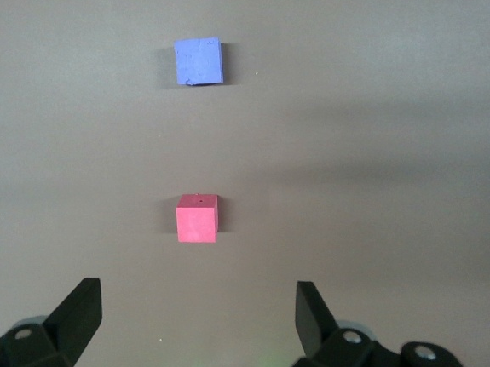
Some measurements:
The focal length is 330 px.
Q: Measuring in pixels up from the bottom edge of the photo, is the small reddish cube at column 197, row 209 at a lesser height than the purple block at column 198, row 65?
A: yes
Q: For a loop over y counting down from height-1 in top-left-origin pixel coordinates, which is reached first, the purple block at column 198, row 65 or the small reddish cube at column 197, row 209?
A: the small reddish cube
